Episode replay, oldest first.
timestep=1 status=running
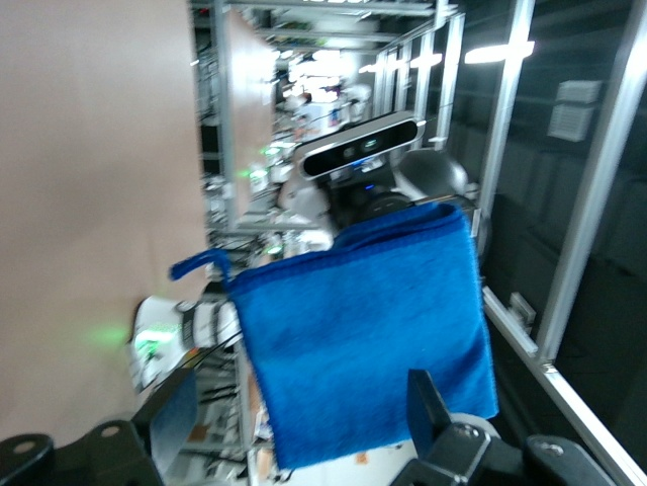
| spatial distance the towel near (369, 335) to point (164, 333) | 79 cm. |
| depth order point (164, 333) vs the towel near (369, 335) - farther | Point (164, 333). |
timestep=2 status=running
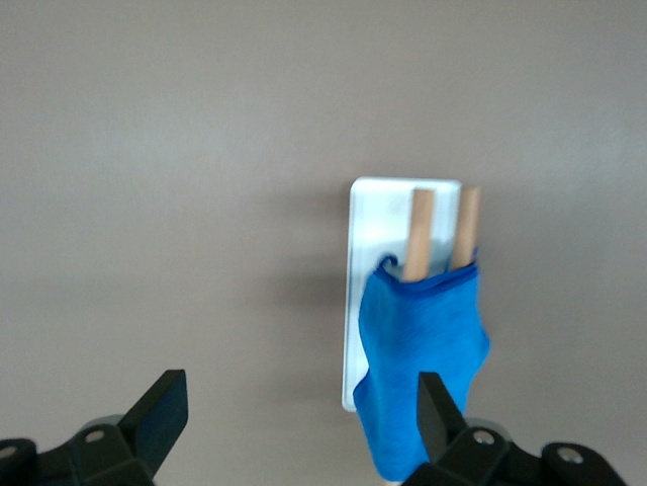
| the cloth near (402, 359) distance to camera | 27 cm. |
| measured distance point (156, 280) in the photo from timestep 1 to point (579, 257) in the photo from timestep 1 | 114 cm. |
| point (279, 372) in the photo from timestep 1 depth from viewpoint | 22 cm. |
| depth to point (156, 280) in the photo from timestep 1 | 106 cm. |
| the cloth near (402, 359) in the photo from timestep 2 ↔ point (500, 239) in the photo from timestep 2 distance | 19 cm. |
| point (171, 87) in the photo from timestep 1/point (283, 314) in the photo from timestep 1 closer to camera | Point (283, 314) in the photo from timestep 1. |
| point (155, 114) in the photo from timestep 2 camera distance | 36 cm. |
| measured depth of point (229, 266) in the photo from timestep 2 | 39 cm. |
